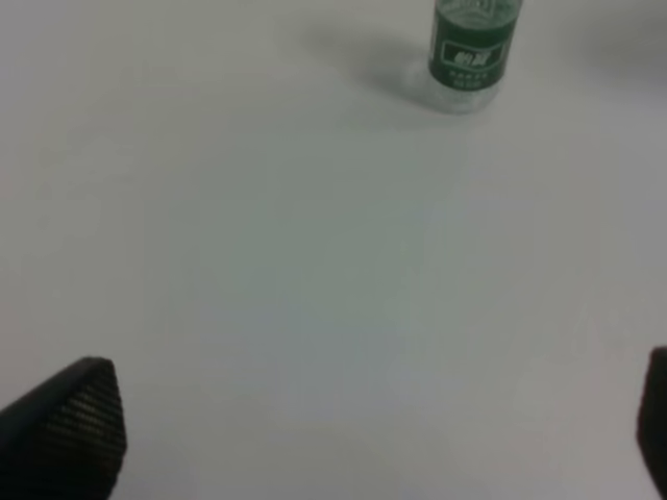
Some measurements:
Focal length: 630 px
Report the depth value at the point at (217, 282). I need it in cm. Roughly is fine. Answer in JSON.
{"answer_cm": 38}
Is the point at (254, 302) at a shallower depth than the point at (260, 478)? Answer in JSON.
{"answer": false}
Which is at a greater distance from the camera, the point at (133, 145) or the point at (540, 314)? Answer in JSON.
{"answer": "point at (133, 145)"}
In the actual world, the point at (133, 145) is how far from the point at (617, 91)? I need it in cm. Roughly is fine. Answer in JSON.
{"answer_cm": 36}
